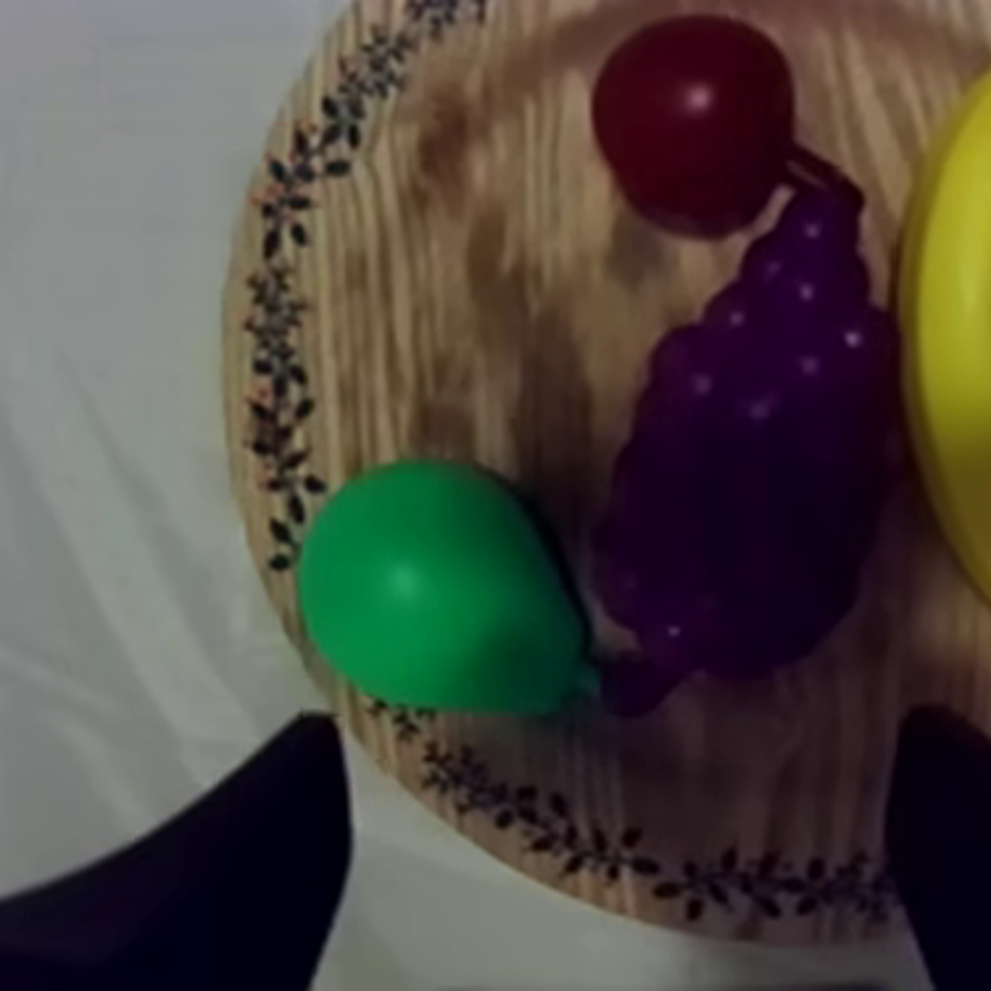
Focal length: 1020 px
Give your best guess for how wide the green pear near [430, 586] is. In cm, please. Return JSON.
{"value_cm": 7.5}
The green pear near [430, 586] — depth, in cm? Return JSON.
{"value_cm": 25.3}
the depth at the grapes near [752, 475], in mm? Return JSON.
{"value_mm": 228}
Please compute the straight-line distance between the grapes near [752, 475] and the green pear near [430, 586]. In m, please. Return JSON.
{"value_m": 0.085}
